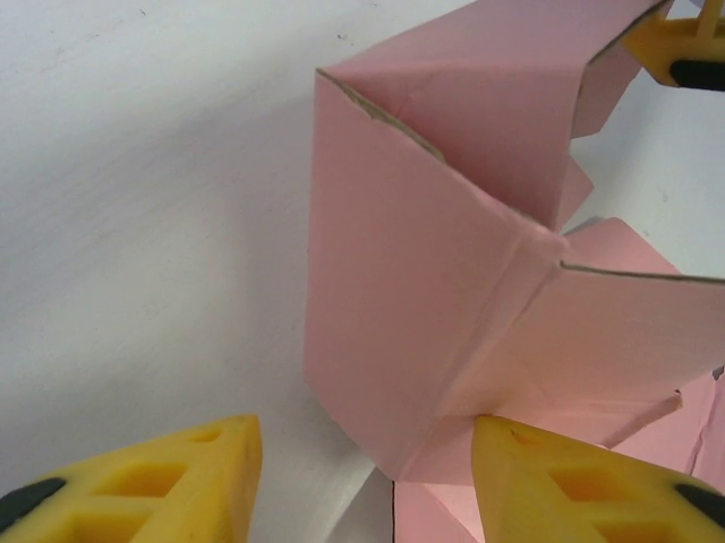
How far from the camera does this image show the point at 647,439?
7.06 inches

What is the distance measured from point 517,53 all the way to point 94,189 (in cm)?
14.9

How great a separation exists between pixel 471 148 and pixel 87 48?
0.188m

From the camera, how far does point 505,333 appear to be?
6.8 cm

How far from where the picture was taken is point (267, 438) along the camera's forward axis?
0.450 feet

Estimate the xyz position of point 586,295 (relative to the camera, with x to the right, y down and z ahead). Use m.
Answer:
(0.031, 0.003, 0.061)

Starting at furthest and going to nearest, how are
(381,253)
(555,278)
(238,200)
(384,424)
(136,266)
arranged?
(238,200) → (136,266) → (384,424) → (381,253) → (555,278)

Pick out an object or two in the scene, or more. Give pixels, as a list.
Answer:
- box [453, 283]

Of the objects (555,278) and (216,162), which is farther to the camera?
(216,162)

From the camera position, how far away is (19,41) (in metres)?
0.173

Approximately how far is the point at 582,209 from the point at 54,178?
0.241 meters

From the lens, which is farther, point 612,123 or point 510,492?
point 612,123

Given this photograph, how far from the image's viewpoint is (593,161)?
0.851 feet

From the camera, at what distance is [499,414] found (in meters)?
0.091

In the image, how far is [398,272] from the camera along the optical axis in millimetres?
80

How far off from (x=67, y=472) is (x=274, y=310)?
9.2cm

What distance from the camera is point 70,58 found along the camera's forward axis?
0.581 feet

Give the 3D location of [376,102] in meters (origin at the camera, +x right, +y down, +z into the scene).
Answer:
(0.003, -0.028, 0.073)
